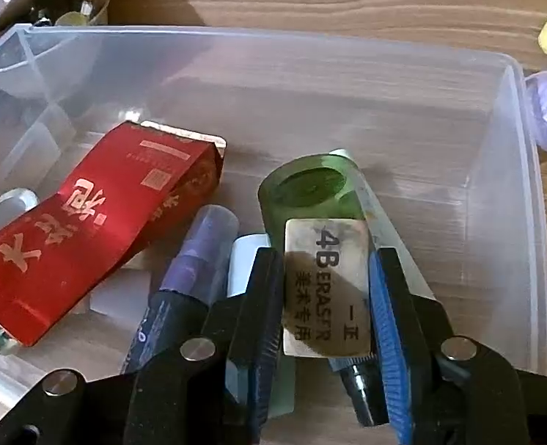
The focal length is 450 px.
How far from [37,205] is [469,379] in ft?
0.587

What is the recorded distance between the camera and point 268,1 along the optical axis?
26.6 centimetres

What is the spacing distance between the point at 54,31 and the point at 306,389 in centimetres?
20.6

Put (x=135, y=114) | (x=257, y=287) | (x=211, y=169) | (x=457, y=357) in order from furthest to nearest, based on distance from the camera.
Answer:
(x=135, y=114) > (x=211, y=169) > (x=257, y=287) > (x=457, y=357)

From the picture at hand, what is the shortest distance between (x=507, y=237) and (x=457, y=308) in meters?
0.049

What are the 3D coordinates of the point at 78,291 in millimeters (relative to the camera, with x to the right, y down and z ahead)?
(-69, 26, 149)

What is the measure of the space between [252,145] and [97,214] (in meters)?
0.086

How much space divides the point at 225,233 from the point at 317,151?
0.064m

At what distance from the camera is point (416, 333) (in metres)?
0.085

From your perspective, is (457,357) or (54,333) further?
(54,333)

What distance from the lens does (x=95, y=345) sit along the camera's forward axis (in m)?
0.182

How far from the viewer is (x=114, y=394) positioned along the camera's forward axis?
0.258ft

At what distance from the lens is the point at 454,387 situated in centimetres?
7.3

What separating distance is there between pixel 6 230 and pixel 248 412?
141 mm

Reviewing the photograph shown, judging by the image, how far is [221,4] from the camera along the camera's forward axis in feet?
0.910

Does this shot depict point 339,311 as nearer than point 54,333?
Yes

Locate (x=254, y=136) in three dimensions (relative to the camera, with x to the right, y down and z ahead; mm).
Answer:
(-10, -42, 219)

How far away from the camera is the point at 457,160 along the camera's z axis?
194mm

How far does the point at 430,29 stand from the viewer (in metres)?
0.248

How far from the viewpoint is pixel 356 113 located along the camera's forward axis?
189 millimetres

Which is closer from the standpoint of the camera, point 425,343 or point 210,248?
point 425,343

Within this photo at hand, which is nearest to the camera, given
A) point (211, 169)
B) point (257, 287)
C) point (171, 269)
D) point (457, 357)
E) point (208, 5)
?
point (457, 357)

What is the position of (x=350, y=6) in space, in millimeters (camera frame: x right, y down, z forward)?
(46, -132, 253)
